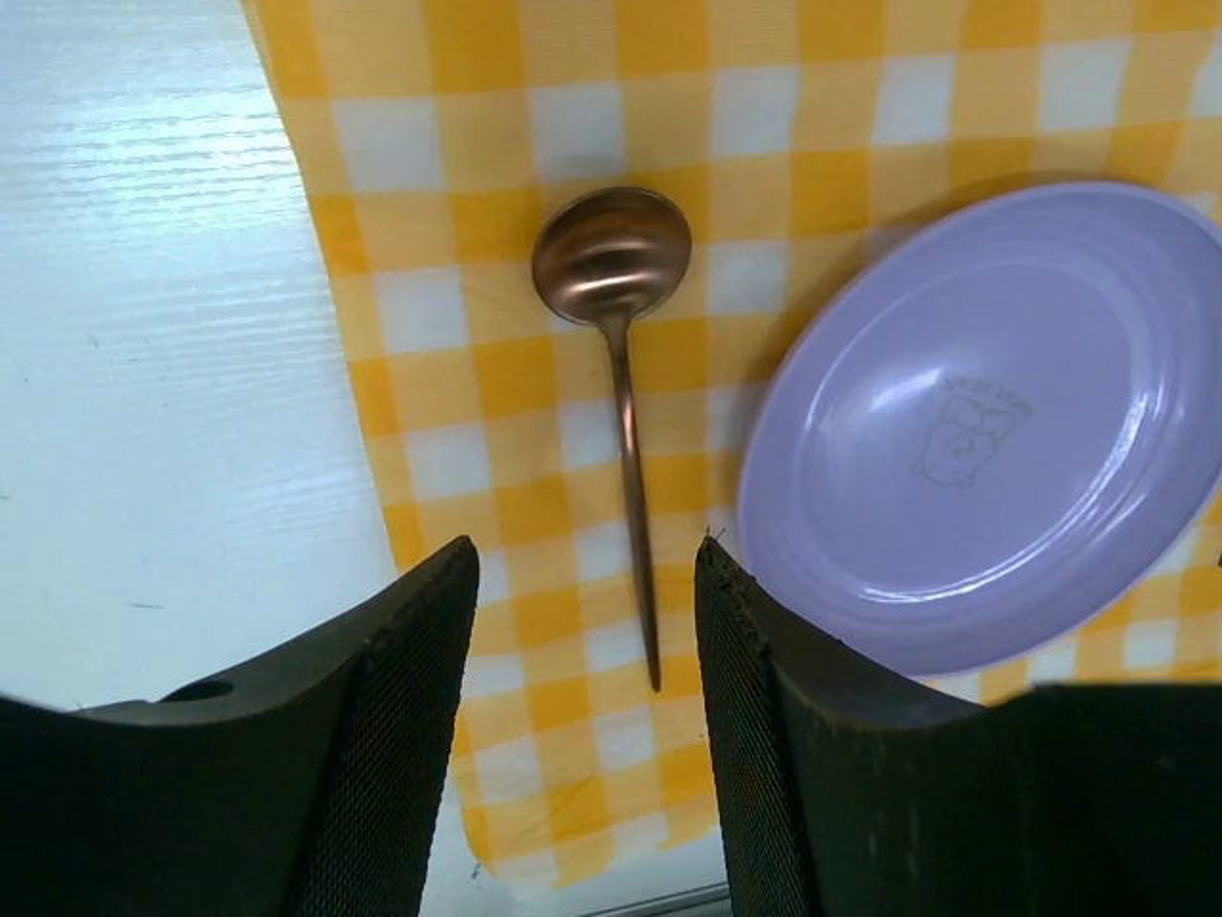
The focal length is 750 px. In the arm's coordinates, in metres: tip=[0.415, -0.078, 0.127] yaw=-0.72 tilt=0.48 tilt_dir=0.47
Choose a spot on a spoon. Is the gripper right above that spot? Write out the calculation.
Spoon: at (613, 253)
Spot straight below the gripper: (533, 378)
Error right in the picture ≈ 0.025 m
Error up in the picture ≈ 0.042 m
Picture right, in the arm's axes = (cos(yaw), sin(yaw)) = (cos(-0.72), sin(-0.72)) = (0.752, -0.659)
Picture up, in the arm's axes = (-sin(yaw), cos(yaw)) = (0.659, 0.752)
Move = error right · picture right + error up · picture up = 0.025 · (0.752, -0.659) + 0.042 · (0.659, 0.752) = (0.046, 0.015) m
New position = tip + move = (0.415, -0.078) + (0.046, 0.015) = (0.461, -0.063) m
Distance to move = √(0.046² + 0.015²) = 0.048 m
Lined up (within 0.02 m)? 0.048 ≥ 0.02, so no
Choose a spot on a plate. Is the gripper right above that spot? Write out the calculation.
Plate: at (986, 440)
Spot straight below the gripper: (533, 378)
Error right in the picture ≈ 0.174 m
Error up in the picture ≈ -0.036 m
Picture right, in the arm's axes = (cos(yaw), sin(yaw)) = (cos(-0.72), sin(-0.72)) = (0.752, -0.659)
Picture up, in the arm's axes = (-sin(yaw), cos(yaw)) = (0.659, 0.752)
Move = error right · picture right + error up · picture up = 0.174 · (0.752, -0.659) + (-0.036) · (0.659, 0.752) = (0.107, -0.142) m
New position = tip + move = (0.415, -0.078) + (0.107, -0.142) = (0.522, -0.220) m
Distance to move = √(0.107² + (-0.142)²) = 0.178 m
Lined up (within 0.02 m)? 0.178 ≥ 0.02, so no
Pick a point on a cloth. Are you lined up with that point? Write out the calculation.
Cloth: at (812, 128)
Spot straight below the gripper: (533, 378)
Error right in the picture ≈ 0.086 m
Error up in the picture ≈ 0.074 m
Picture right, in the arm's axes = (cos(yaw), sin(yaw)) = (cos(-0.72), sin(-0.72)) = (0.752, -0.659)
Picture up, in the arm's axes = (-sin(yaw), cos(yaw)) = (0.659, 0.752)
Move = error right · picture right + error up · picture up = 0.086 · (0.752, -0.659) + 0.074 · (0.659, 0.752) = (0.113, -0.001) m
New position = tip + move = (0.415, -0.078) + (0.113, -0.001) = (0.528, -0.079) m
Distance to move = √(0.113² + (-0.001)²) = 0.113 m
Lined up (within 0.02 m)? 0.113 ≥ 0.02, so no
